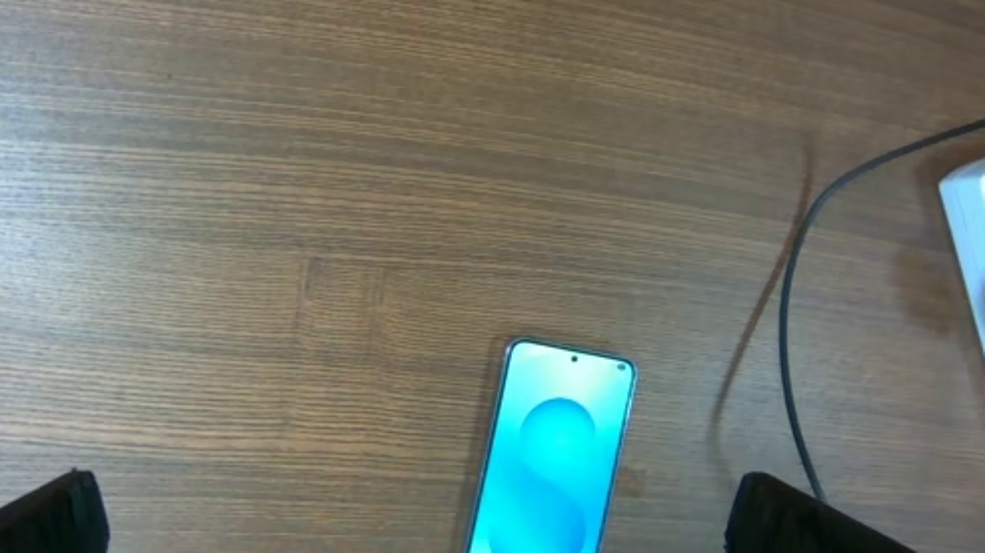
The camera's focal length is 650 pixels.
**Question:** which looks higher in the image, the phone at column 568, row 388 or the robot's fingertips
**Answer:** the phone at column 568, row 388

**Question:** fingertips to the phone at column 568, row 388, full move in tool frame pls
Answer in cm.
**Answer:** right: 7.3, down: 12.2, forward: 19.9

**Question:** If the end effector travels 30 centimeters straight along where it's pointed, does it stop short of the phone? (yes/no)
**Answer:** no

